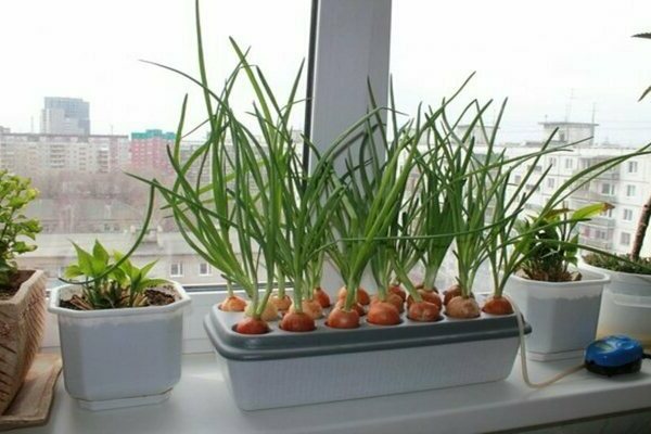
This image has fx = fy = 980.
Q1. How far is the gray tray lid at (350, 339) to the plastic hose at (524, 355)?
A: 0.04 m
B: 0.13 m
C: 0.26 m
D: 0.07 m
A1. C

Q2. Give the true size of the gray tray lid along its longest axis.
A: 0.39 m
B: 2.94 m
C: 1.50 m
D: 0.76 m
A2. A

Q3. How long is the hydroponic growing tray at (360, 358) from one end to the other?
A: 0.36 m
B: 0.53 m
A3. A

